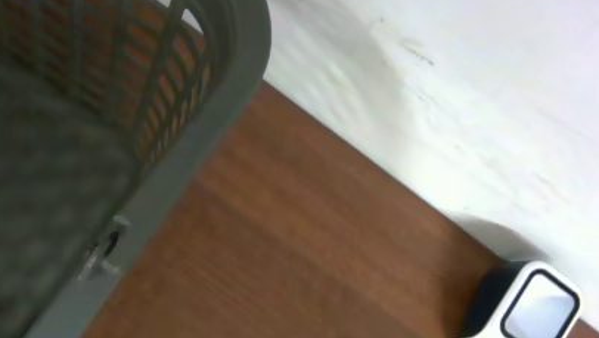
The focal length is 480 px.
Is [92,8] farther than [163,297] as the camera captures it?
No

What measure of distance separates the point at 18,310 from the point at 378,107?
0.395 m

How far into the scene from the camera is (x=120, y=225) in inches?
7.61

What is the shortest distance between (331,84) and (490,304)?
30.3cm

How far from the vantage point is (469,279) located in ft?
1.965

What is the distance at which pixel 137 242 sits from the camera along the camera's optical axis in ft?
0.632

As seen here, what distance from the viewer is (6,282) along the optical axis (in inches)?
14.92

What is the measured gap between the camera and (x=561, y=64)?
38.8 cm

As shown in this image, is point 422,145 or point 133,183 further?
point 422,145

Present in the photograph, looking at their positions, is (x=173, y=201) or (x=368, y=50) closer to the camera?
(x=173, y=201)

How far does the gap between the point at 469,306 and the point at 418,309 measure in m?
0.074

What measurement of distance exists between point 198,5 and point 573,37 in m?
0.274

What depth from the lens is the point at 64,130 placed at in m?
0.434

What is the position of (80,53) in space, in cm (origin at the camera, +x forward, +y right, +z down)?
(38.3, -17.6, -9.2)

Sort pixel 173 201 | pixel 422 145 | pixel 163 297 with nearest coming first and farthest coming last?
pixel 173 201
pixel 163 297
pixel 422 145

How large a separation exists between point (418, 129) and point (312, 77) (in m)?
0.128

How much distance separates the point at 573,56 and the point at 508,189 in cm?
18.3

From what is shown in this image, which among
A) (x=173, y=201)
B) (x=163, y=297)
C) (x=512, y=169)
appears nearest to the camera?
(x=173, y=201)

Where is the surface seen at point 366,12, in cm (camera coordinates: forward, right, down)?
(44.1, 5.9, -13.8)

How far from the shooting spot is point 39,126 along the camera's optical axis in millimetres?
428

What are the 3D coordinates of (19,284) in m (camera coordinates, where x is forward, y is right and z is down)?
(0.382, -0.235, 0.096)

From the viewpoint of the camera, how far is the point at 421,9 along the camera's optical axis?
1.352ft

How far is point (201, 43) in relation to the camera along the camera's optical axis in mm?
318
